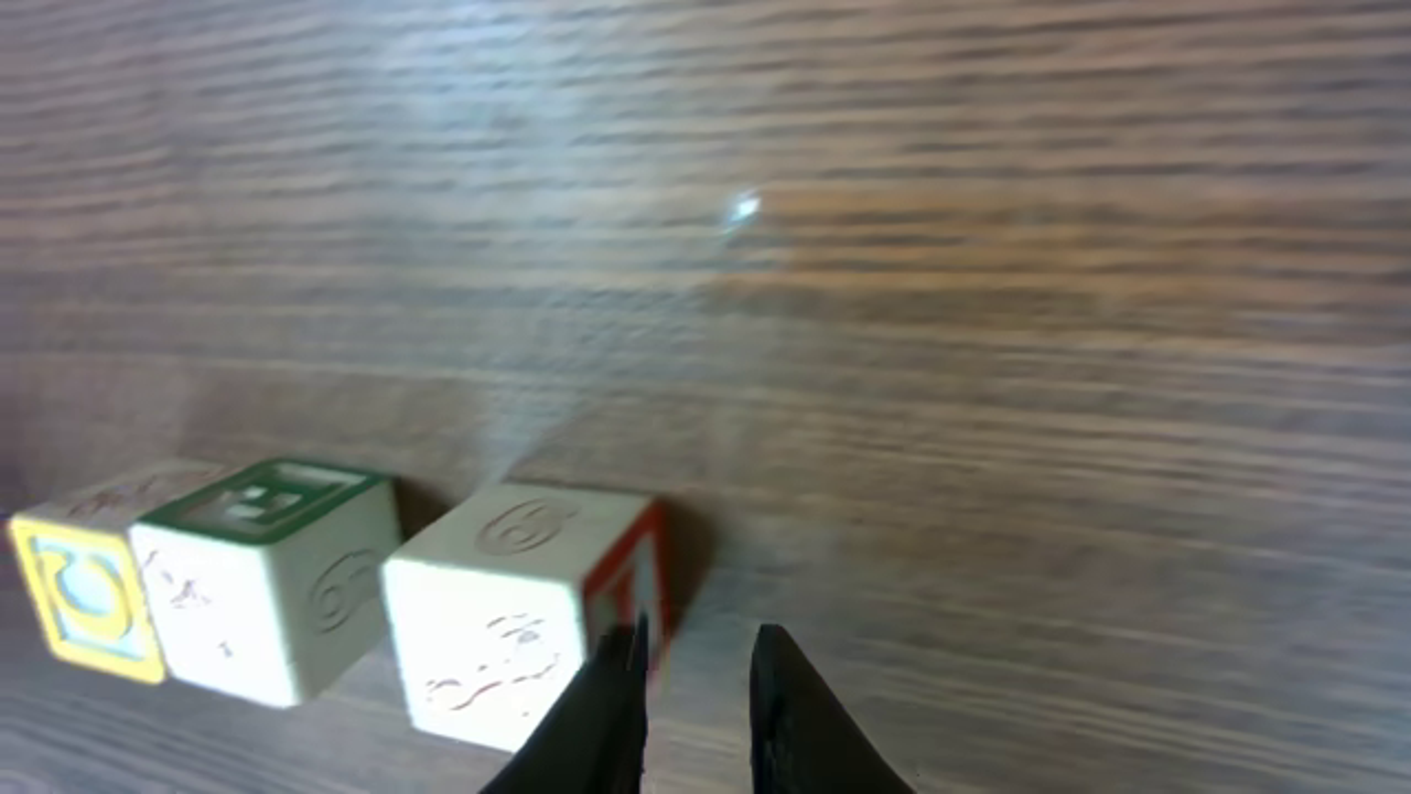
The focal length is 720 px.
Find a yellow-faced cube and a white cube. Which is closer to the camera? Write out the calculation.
Yellow-faced cube: at (71, 530), depth ≈ 12.1 cm
White cube: at (532, 570), depth ≈ 9.7 cm
Depths: 9.7 < 12.1
Answer: white cube
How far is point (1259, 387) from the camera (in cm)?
8.6
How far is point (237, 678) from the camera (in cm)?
11.9
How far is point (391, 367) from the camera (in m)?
0.126
